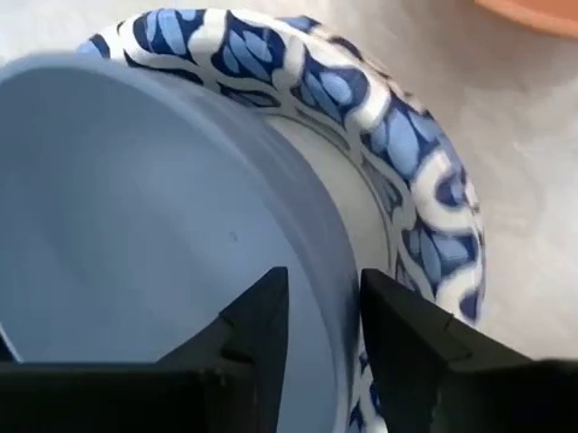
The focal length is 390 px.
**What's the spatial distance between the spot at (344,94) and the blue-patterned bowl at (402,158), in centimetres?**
2.5 centimetres

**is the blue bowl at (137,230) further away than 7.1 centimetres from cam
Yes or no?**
Yes

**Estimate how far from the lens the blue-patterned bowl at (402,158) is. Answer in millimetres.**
115 millimetres

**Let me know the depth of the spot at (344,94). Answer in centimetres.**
11.5 centimetres

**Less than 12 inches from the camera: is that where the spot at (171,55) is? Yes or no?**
Yes

